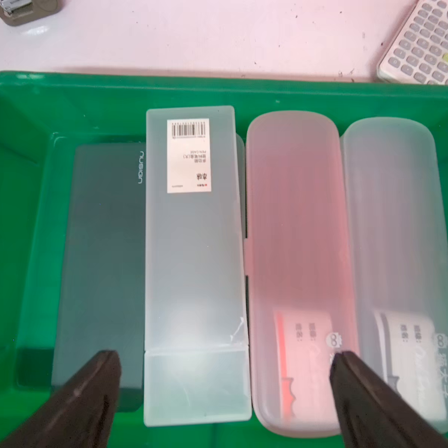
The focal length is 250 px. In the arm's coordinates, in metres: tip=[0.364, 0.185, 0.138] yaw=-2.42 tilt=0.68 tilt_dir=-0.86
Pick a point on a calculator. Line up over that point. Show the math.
Calculator: pixel (438, 47)
Spot straight below the gripper: (234, 328)
Offset right in the picture ≈ 0.211 m
Offset up in the picture ≈ 0.252 m
Picture right, in the arm's axes = (cos(yaw), sin(yaw)) = (cos(-2.42), sin(-2.42)) = (-0.751, -0.661)
Picture up, in the arm's axes = (-sin(yaw), cos(yaw)) = (0.661, -0.751)
Move = offset right · picture right + offset up · picture up = 0.211 · (-0.751, -0.661) + 0.252 · (0.661, -0.751) = (0.008, -0.329) m
New position = tip + move = (0.364, 0.185) + (0.008, -0.329) = (0.372, -0.144) m
Distance to move = √(0.008² + (-0.329)²) = 0.329 m
Lined up before moving (within 0.02 m)? 0.329 ≥ 0.02, so no
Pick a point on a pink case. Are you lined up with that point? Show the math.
Pink case: pixel (298, 266)
Spot straight below the gripper: (234, 328)
Offset right in the picture ≈ 0.048 m
Offset up in the picture ≈ 0.039 m
Picture right, in the arm's axes = (cos(yaw), sin(yaw)) = (cos(-2.42), sin(-2.42)) = (-0.751, -0.661)
Picture up, in the arm's axes = (-sin(yaw), cos(yaw)) = (0.661, -0.751)
Move = offset right · picture right + offset up · picture up = 0.048 · (-0.751, -0.661) + 0.039 · (0.661, -0.751) = (-0.010, -0.061) m
New position = tip + move = (0.364, 0.185) + (-0.010, -0.061) = (0.354, 0.124) m
Distance to move = √((-0.010)² + (-0.061)²) = 0.062 m
Lined up (within 0.02 m)? 0.062 ≥ 0.02, so no
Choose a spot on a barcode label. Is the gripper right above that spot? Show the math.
Barcode label: pixel (189, 139)
Spot straight below the gripper: (234, 328)
Offset right in the picture ≈ -0.037 m
Offset up in the picture ≈ 0.134 m
Picture right, in the arm's axes = (cos(yaw), sin(yaw)) = (cos(-2.42), sin(-2.42)) = (-0.751, -0.661)
Picture up, in the arm's axes = (-sin(yaw), cos(yaw)) = (0.661, -0.751)
Move = offset right · picture right + offset up · picture up = -0.037 · (-0.751, -0.661) + 0.134 · (0.661, -0.751) = (0.116, -0.076) m
New position = tip + move = (0.364, 0.185) + (0.116, -0.076) = (0.480, 0.109) m
Distance to move = √(0.116² + (-0.076)²) = 0.139 m
Lined up (within 0.02 m)? 0.139 ≥ 0.02, so no
